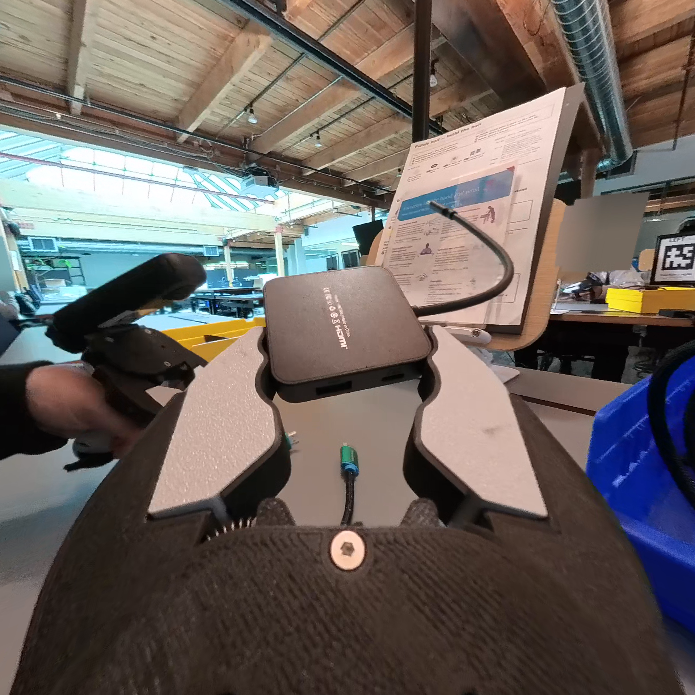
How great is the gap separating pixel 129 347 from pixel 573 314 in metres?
1.655

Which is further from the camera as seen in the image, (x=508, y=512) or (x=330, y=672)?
(x=508, y=512)

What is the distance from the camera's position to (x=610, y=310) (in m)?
1.416

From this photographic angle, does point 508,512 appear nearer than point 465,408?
Yes

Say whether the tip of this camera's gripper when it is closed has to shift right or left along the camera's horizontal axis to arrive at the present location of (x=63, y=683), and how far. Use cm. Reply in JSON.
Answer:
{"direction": "left", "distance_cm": 3.8}

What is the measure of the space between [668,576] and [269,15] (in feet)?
11.906

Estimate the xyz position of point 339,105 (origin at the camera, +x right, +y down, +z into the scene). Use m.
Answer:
(-0.106, -3.159, 3.812)

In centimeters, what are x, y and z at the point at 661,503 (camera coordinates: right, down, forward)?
(24.9, 12.4, 23.1)

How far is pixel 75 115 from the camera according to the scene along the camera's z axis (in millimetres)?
3785

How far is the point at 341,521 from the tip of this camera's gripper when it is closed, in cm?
15.9

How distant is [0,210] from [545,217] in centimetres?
686.3

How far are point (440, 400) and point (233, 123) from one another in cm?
607.2

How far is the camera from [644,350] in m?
2.352

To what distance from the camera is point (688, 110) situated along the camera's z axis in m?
4.309

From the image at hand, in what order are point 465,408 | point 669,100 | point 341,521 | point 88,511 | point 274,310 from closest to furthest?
point 88,511
point 465,408
point 274,310
point 341,521
point 669,100

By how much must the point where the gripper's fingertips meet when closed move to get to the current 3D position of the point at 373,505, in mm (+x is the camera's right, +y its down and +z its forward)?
(21, 138, 96)

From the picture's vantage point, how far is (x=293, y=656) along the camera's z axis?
0.129 ft

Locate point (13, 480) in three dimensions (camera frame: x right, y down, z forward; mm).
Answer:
(-334, 133, 292)

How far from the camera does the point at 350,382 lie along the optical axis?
105mm

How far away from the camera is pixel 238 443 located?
0.240ft

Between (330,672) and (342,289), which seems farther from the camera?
(342,289)

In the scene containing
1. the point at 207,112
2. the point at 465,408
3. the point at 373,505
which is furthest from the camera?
the point at 207,112

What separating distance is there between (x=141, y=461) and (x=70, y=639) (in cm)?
3.1

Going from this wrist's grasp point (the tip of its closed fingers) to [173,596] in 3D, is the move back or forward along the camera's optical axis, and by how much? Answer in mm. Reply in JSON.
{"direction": "back", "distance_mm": 100}

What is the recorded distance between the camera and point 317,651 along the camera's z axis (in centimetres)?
4.0

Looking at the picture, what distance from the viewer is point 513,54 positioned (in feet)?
8.544
